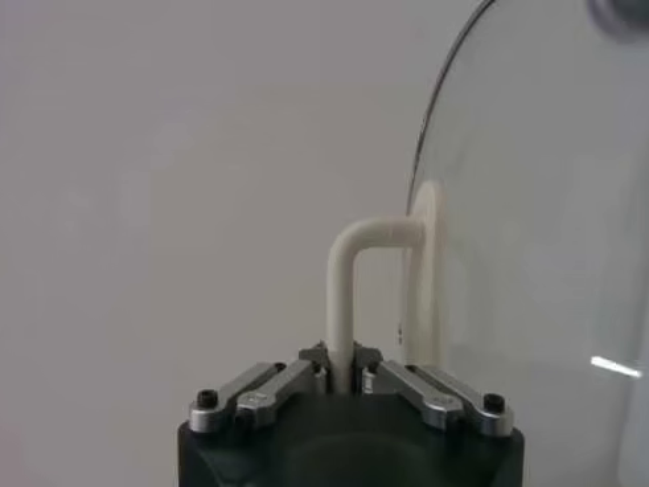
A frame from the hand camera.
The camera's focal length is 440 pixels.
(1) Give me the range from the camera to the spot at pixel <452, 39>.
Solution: That's 54.6 centimeters.
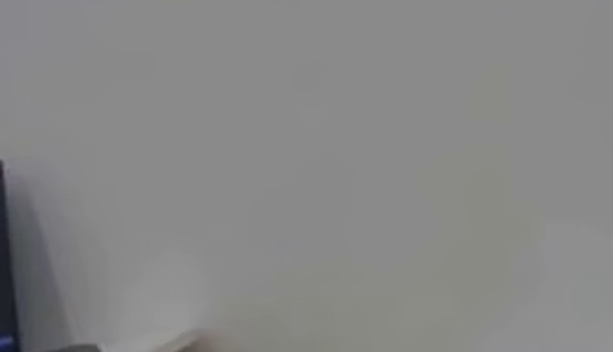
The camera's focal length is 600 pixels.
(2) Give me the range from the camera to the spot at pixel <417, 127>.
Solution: That's 68.1 centimeters.
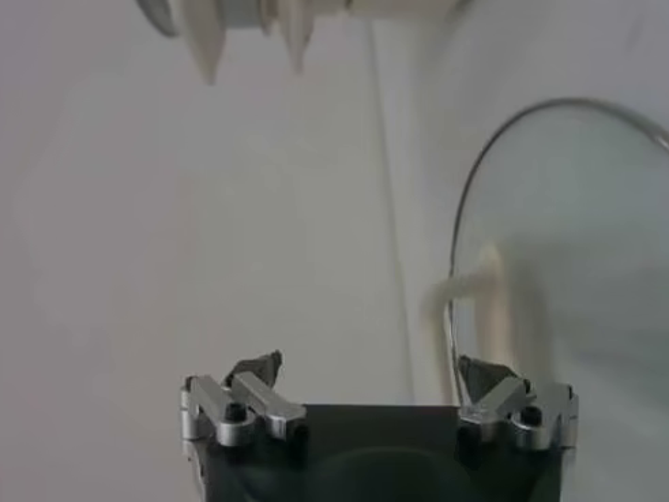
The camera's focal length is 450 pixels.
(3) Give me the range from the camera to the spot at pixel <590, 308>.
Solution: That's 21.4 centimeters.
